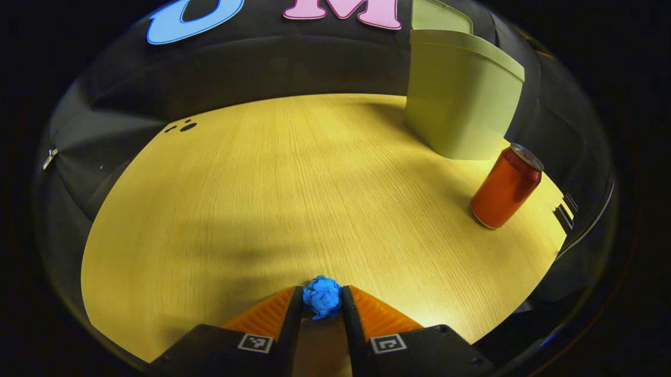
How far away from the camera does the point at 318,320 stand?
4.38 inches

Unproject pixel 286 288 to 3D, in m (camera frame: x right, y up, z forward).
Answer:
(-0.038, -0.090, 0.131)

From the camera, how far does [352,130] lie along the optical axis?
0.351 meters

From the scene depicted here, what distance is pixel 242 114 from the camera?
0.424 metres

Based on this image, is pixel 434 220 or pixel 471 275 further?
pixel 434 220

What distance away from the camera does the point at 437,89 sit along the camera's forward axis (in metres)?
0.264

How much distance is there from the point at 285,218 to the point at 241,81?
49.5 cm

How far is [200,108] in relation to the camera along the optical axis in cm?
44.2

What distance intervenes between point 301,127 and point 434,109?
251mm

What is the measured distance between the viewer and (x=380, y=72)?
50.8cm

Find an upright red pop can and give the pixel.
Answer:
(506,186)

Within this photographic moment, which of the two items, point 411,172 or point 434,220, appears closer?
point 434,220

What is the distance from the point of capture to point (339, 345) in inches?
3.74

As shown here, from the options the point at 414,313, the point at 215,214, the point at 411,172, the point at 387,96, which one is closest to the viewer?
the point at 414,313

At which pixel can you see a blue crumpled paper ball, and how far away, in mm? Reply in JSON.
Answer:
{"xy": [322, 296], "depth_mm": 110}

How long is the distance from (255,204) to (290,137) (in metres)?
0.170

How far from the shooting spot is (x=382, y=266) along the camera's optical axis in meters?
0.152

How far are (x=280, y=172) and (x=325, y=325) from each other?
0.666 ft

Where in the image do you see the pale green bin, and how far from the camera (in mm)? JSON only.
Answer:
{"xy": [457, 94], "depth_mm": 225}

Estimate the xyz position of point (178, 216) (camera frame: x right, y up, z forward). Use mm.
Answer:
(-186, -34, 174)

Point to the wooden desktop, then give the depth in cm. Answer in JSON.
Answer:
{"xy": [271, 191], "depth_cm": 21.5}
